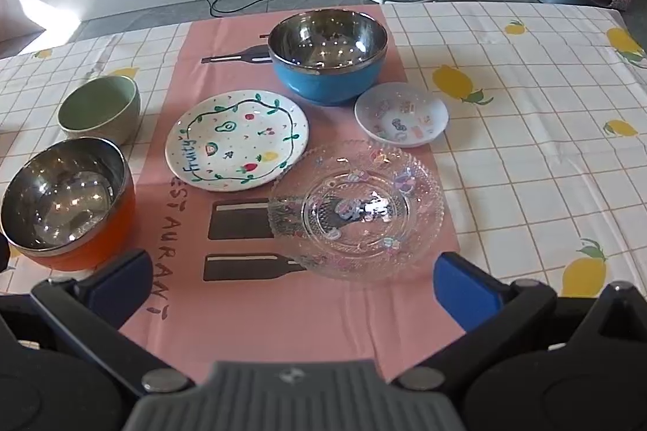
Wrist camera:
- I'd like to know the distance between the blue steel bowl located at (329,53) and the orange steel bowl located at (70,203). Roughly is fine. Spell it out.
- thirty-one centimetres
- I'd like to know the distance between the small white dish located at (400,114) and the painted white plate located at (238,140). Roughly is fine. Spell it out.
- seventeen centimetres
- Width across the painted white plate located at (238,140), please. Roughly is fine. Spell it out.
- fifteen centimetres
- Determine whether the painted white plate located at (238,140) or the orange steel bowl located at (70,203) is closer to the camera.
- the orange steel bowl
